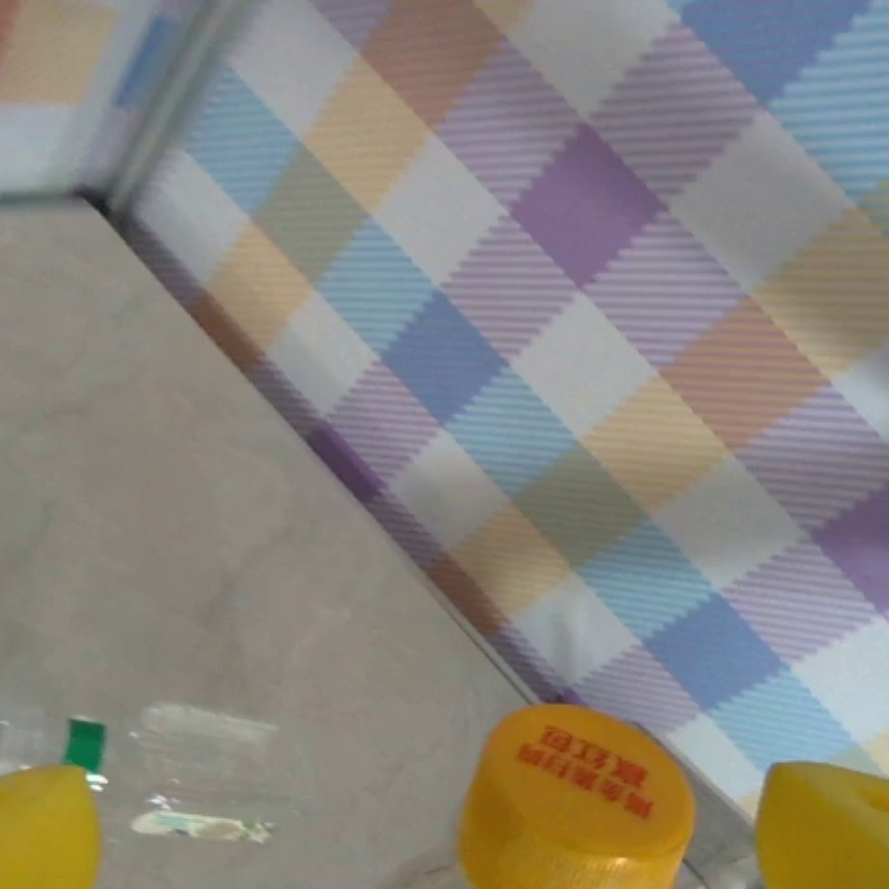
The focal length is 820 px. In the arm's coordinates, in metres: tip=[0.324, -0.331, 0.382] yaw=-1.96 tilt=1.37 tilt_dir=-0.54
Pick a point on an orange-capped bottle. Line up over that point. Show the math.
Orange-capped bottle: at (575, 800)
Where the gripper would land: below the image
Offset right in the image ≈ 0.021 m
Offset up in the image ≈ 0.006 m
Image right, in the arm's axes = (cos(yaw), sin(yaw)) = (cos(-1.96), sin(-1.96)) = (-0.379, -0.925)
Image up, in the arm's axes = (-sin(yaw), cos(yaw)) = (0.925, -0.379)
Move = offset right · image right + offset up · image up = 0.021 · (-0.379, -0.925) + 0.006 · (0.925, -0.379) = (-0.002, -0.022) m
Target = tip + move = (0.324, -0.331) + (-0.002, -0.022) = (0.322, -0.353) m
Length of the move = √((-0.002)² + (-0.022)²) = 0.022 m
Lined up already (within 0.02 m)? 0.022 ≥ 0.02, so no
